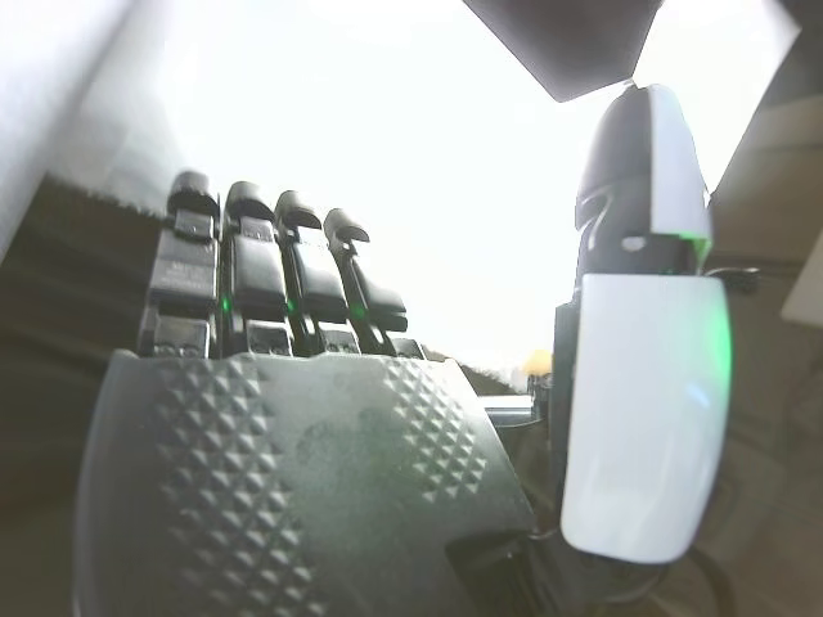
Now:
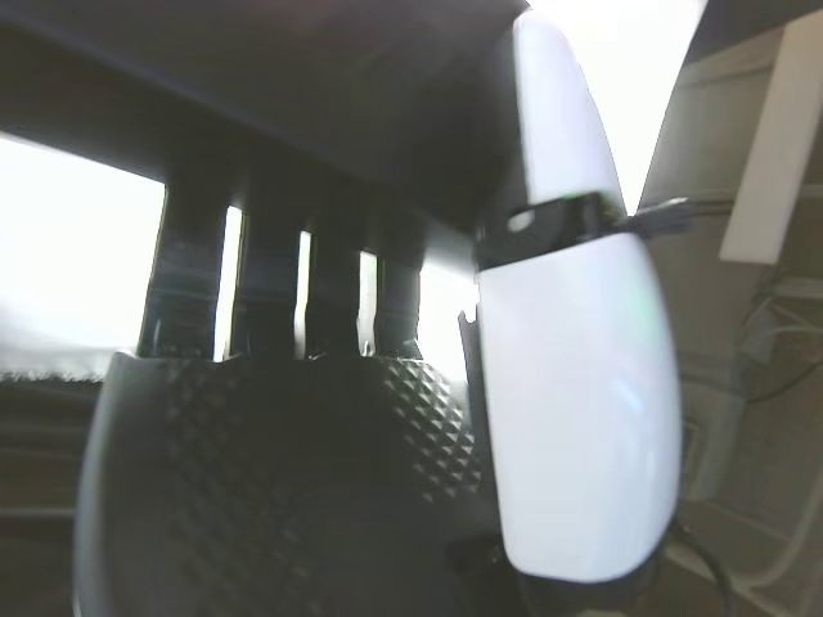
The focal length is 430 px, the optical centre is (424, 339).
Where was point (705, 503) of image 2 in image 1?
[726, 569]
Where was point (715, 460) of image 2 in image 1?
[744, 526]
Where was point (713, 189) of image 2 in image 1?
[781, 253]
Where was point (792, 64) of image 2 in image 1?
out of view
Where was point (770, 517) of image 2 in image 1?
[796, 598]
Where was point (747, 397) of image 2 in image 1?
[789, 466]
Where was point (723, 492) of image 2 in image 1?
[747, 562]
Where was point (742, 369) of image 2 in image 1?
[788, 435]
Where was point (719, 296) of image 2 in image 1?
[774, 356]
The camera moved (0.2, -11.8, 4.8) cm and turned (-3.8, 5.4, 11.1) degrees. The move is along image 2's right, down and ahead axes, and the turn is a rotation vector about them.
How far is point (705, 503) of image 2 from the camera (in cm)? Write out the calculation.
Match in image 1: (726, 569)
Lens distortion: too large to triangulate
Depth ≈ 174.3 cm
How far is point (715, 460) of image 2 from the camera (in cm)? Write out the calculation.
Match in image 1: (744, 526)
Lens distortion: too large to triangulate
Depth ≈ 172.0 cm
